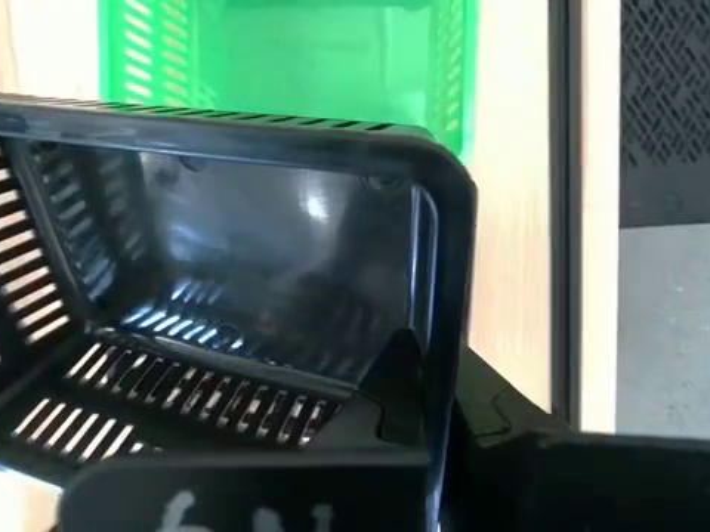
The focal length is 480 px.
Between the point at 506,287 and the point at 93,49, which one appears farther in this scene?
the point at 93,49

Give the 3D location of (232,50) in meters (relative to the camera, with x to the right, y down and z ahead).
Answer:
(-0.064, -0.112, 0.250)

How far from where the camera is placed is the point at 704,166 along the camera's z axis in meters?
0.51

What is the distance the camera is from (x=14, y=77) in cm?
31.0

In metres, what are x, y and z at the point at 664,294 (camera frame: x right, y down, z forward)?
(0.699, 0.065, 1.060)

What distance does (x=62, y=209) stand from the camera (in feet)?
0.59

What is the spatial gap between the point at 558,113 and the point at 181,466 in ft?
0.86

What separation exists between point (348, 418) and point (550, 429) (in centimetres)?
2.7

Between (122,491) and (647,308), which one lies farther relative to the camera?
(647,308)

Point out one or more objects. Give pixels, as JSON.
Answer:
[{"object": "black basket", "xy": [181, 297]}]

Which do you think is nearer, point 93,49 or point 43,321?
point 43,321

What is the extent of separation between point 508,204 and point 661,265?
39.81 inches

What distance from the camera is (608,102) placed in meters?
0.26

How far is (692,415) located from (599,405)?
106.3 centimetres

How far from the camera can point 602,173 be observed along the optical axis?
0.26 meters

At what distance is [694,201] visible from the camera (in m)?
0.51

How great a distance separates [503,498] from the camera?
0.183 feet

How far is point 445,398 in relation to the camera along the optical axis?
0.08m
